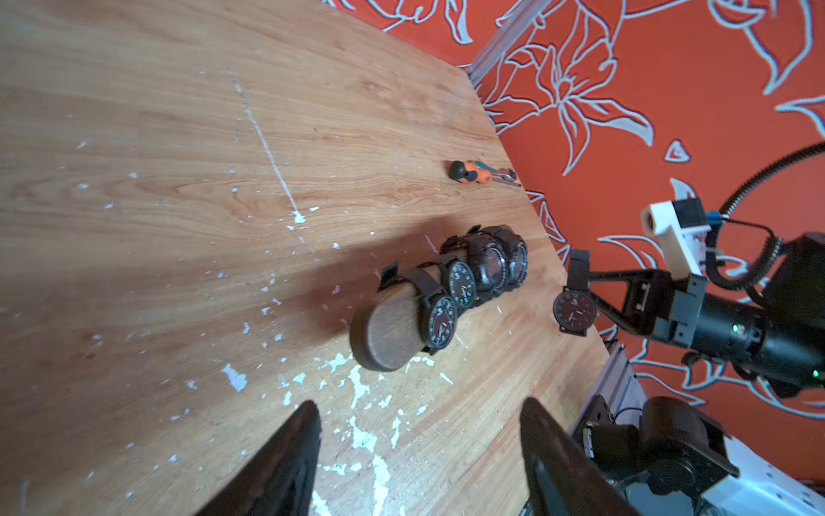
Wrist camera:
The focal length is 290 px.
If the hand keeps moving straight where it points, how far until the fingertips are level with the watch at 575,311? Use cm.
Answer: 19.5
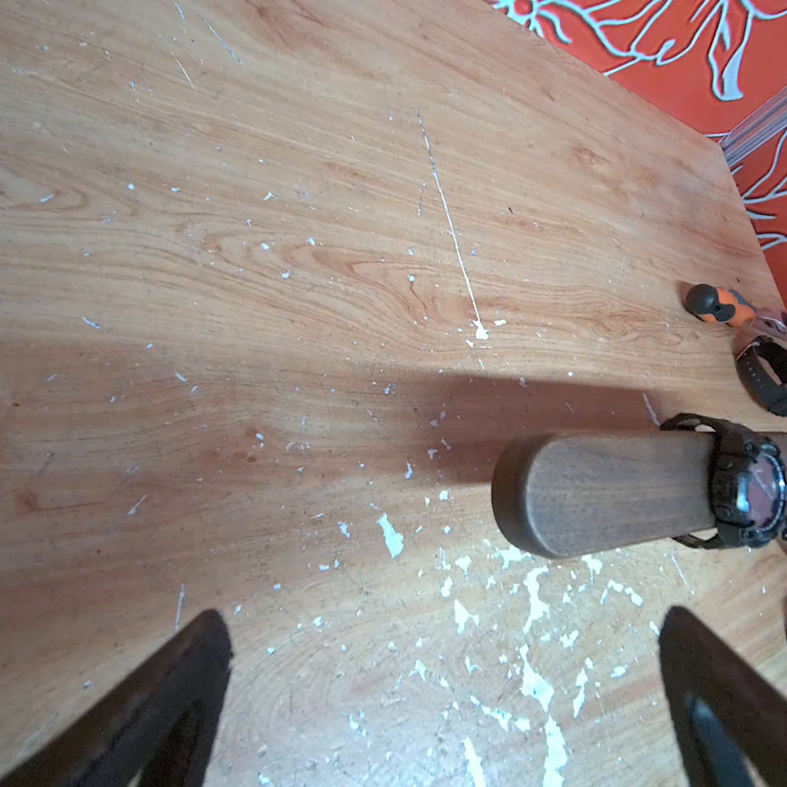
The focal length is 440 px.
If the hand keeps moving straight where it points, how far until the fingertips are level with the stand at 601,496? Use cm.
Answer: 8.5
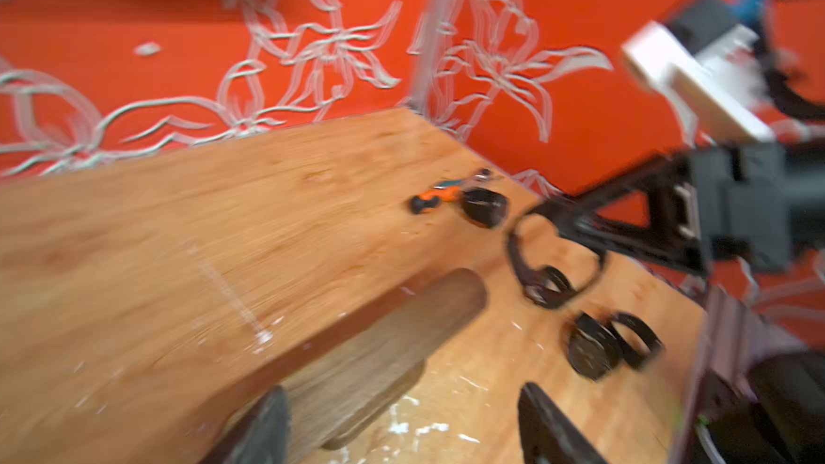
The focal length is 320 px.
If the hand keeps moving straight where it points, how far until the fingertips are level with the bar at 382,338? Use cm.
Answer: 12.8
